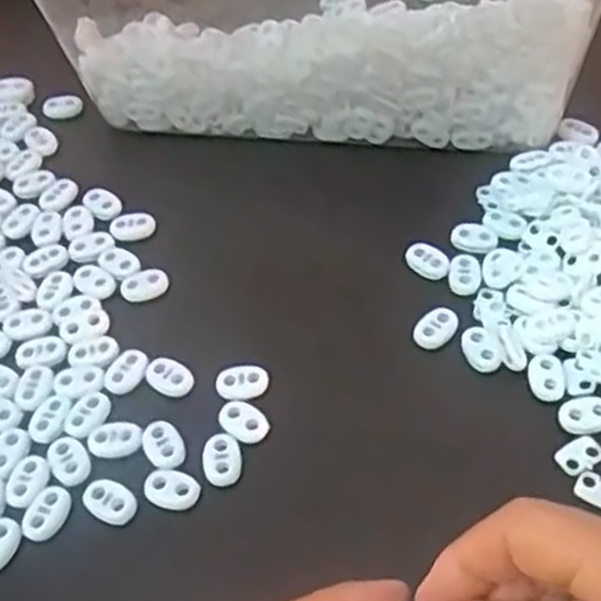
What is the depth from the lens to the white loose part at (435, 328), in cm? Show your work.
Edges: (418, 346), (453, 311)
Actual span across the view ≈ 2.3 cm
Span in the image = √((453 − 418)² + (346 − 311)²) = 49 px
Focal length ≈ 830 px
Distance from the camera = focal length × actual span / span in the image = 830 × 2.3 / 49 = 39.0 cm
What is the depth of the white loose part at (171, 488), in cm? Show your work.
Edges: (143, 490), (201, 490)
Actual span across the view ≈ 2.3 cm
Span in the image = 201 − 143 = 58 px
Distance from the camera = focal length × actual span / span in the image = 830 × 2.3 / 58 = 32.9 cm
